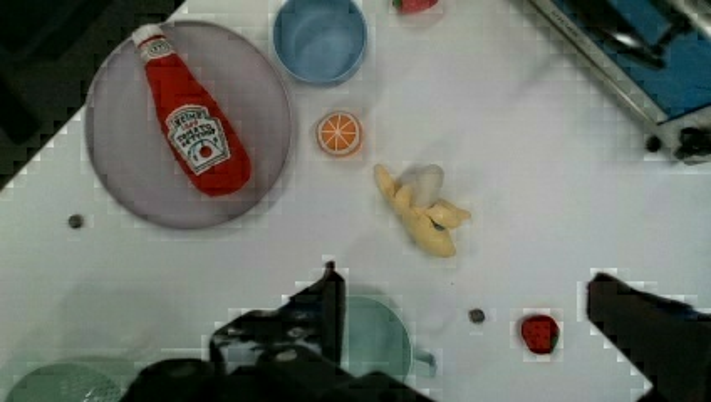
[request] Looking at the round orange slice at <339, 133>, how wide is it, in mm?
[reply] 50 mm
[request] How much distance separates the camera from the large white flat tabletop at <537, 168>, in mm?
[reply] 625 mm
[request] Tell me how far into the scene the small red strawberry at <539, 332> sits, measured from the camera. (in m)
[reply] 0.604 m
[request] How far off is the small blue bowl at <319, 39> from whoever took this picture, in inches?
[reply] 23.6 in
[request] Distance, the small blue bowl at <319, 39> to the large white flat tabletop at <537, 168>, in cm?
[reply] 30.1 cm
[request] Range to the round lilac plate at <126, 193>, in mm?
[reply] 586 mm
